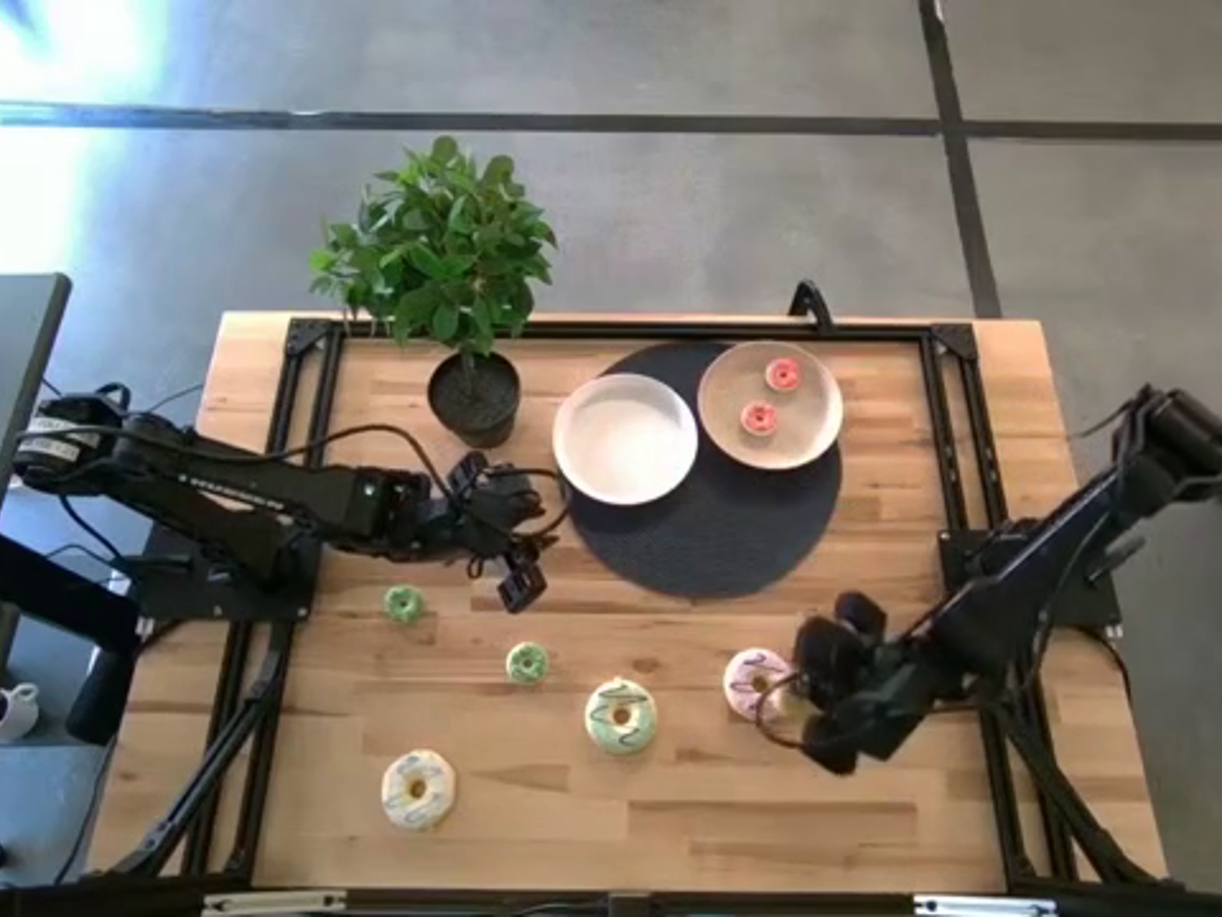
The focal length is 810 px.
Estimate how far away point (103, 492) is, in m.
0.690
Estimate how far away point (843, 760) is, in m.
0.789
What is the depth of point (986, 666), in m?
0.688
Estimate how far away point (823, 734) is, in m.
0.788
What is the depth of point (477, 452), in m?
0.894
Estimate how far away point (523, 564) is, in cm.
83.7
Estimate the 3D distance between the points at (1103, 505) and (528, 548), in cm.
53.6
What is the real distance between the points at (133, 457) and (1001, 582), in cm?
73.2
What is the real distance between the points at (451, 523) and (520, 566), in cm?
13.0
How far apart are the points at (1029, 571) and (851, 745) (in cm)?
24.9
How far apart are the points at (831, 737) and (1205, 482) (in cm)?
39.3
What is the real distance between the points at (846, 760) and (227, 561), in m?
0.681
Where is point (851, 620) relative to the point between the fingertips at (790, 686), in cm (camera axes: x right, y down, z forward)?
5.4, -8.5, -5.2
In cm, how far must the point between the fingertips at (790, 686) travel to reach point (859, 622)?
11.5
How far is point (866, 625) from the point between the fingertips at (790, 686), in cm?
11.6
